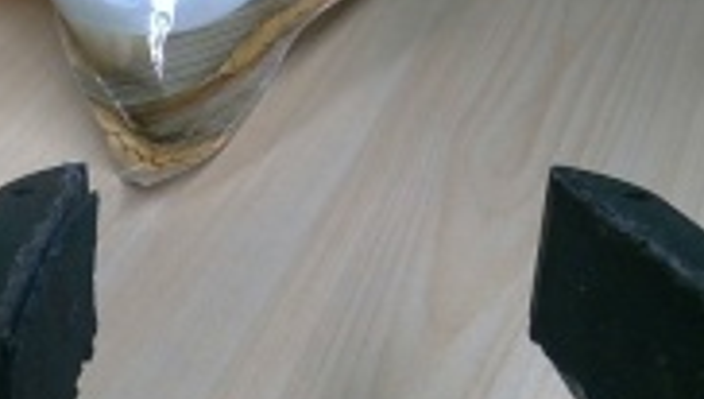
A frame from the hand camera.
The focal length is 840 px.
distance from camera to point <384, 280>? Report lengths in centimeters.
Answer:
19.5 centimeters or so.
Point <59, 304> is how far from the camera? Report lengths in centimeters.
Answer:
Depth: 8.3 centimeters.
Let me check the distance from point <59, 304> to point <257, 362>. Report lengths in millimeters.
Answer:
It comes to 98 millimeters.
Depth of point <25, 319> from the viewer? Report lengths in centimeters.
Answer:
The depth is 7.1 centimeters.
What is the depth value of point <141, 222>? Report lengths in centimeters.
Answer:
Roughly 19.4 centimeters from the viewpoint.
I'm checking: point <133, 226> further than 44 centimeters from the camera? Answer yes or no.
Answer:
no
